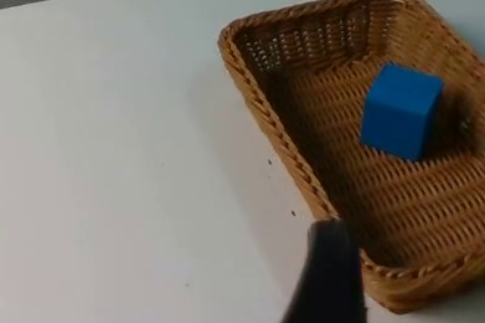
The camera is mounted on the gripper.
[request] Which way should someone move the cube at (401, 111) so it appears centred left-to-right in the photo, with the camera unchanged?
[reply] Left
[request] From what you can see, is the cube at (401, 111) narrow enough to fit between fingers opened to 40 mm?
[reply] No
